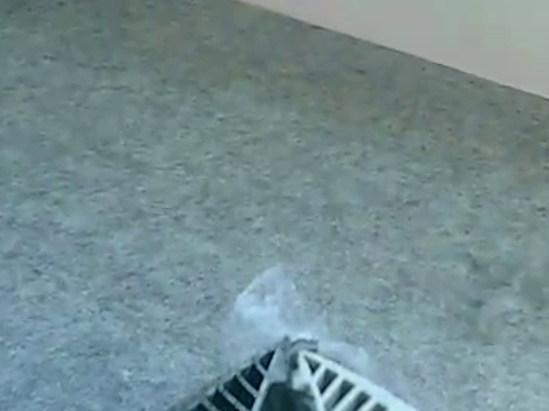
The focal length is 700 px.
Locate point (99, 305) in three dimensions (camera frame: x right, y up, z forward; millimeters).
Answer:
(-76, -44, 313)

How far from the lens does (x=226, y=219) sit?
0.360m

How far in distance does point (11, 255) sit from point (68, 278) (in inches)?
1.25

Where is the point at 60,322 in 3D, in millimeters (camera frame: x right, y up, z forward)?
(-90, -50, 305)

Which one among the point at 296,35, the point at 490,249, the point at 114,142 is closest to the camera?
the point at 490,249

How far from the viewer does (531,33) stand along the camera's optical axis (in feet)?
1.496

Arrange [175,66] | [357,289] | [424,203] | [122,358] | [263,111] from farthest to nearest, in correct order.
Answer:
[175,66]
[263,111]
[424,203]
[357,289]
[122,358]

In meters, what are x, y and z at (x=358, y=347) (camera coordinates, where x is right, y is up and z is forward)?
(0.036, -0.061, 0.296)

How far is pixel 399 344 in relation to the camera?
29.7 cm

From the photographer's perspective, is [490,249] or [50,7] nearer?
[490,249]

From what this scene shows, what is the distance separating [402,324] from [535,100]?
0.759 feet

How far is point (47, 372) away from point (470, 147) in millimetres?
266

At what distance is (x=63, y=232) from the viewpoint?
1.148 ft

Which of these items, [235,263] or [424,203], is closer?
[235,263]

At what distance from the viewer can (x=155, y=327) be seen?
0.303 meters

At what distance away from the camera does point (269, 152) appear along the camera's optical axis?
1.338ft

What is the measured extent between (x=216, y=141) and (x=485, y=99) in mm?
183

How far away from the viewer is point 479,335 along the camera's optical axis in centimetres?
30.3

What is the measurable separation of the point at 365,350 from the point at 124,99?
23.5 cm

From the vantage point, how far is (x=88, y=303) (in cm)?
31.3

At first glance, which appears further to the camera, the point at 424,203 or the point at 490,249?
the point at 424,203

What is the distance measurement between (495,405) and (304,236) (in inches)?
4.92

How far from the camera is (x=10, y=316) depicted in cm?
30.7
